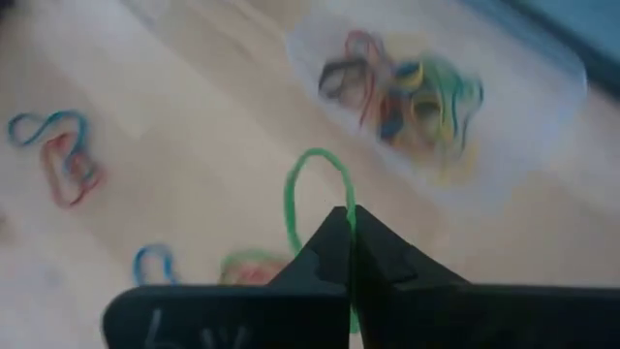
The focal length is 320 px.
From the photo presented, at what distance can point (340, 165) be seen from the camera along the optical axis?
30.5 centimetres

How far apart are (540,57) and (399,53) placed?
0.142 m

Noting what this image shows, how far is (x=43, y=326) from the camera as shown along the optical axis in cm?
28.6

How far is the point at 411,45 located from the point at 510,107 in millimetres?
116

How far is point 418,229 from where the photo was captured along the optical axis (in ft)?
0.953

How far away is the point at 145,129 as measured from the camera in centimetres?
31.9

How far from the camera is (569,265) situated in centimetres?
27.9

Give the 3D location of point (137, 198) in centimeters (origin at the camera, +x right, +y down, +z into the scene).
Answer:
(-16.6, 2.4, 30.5)

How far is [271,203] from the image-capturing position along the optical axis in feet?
0.985

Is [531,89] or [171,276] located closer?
[171,276]

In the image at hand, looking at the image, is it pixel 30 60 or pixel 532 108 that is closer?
pixel 532 108

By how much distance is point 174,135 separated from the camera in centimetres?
31.6

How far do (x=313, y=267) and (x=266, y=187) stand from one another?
0.793 feet

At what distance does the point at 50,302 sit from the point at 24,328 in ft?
0.098

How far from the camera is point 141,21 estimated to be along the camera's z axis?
1.122 ft

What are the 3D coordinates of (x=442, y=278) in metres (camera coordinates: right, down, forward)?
(0.026, 0.021, 0.061)

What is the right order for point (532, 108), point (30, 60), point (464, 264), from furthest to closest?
point (30, 60) > point (532, 108) > point (464, 264)
